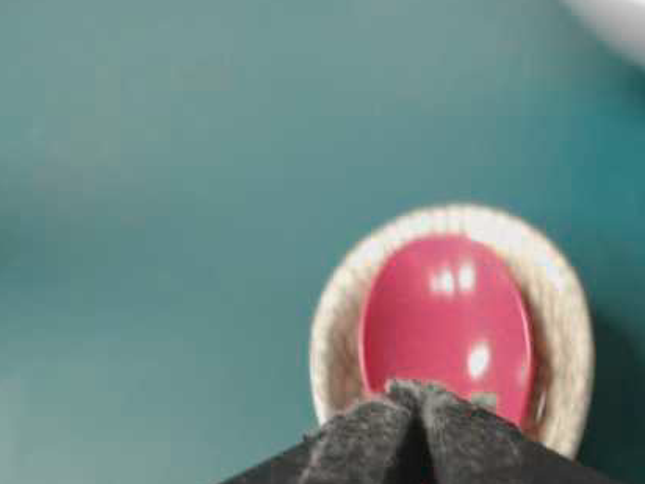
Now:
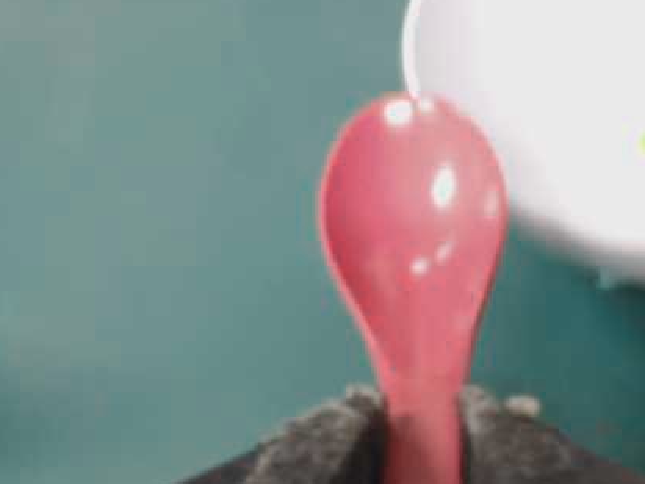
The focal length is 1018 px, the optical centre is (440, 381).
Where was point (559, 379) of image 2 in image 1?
[625, 211]
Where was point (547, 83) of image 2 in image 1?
out of view
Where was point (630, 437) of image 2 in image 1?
out of view
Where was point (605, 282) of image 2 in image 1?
out of view
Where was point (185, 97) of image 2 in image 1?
out of view
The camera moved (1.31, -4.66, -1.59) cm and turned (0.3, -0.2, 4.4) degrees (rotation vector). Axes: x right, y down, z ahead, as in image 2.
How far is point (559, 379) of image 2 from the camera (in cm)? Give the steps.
Same point in image 1: (625, 211)
Lens distortion: small
Corrected for the turn = (625, 211) rotated by (-0.3, 0.2, -4.4) degrees = (615, 203)
Shift in y = 203 - 379 = -176 px
Pixels from centre = 203 - 381 = -178 px
Depth = (focal length · move down - pixels from centre · move ahead) / shift = (1018 · (-4.66) - (-178) · (-1.59)) / (-176) = (-4743.88 - 283.02) / (-176) = -5026.9 / (-176) = 28.6 cm
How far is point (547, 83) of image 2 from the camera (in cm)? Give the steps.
Same point in image 1: out of view, so can't triangulate
Estimated depth ≈ 30.8 cm
